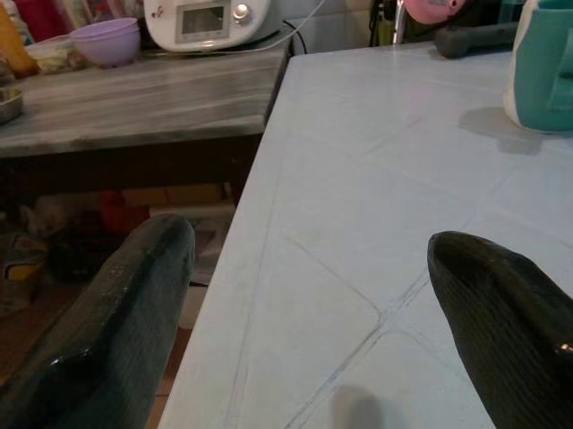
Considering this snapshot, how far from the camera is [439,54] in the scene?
55.5 cm

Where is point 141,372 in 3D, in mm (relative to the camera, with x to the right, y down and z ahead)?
(-27, 30, 67)

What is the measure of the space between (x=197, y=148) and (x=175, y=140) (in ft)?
0.09

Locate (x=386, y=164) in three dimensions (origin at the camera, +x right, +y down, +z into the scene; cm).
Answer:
(7.9, -3.9, 29.1)

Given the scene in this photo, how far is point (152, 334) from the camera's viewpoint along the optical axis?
7.1 centimetres

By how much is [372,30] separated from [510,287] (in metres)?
0.92

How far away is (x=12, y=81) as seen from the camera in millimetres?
800

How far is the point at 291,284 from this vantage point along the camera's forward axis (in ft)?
0.63

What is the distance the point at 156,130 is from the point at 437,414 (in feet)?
1.32

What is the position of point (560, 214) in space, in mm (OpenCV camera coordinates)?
(163, 2, 214)

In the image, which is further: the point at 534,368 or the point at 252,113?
the point at 252,113

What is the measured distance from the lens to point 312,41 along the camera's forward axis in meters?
0.95

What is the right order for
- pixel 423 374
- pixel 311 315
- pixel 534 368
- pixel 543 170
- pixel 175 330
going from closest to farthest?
pixel 534 368 → pixel 175 330 → pixel 423 374 → pixel 311 315 → pixel 543 170

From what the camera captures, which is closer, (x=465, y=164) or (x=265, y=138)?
(x=465, y=164)

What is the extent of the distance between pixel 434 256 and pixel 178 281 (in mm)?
66

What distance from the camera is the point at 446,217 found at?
0.736 ft

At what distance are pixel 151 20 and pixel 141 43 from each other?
9.8cm

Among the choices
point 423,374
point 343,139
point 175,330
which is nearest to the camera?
point 175,330

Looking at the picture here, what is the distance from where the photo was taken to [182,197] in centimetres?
100.4

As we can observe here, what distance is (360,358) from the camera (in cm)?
15.2

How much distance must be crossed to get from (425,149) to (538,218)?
0.11 m

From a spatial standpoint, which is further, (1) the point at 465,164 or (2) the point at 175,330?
(1) the point at 465,164

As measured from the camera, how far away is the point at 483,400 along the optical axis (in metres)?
0.07
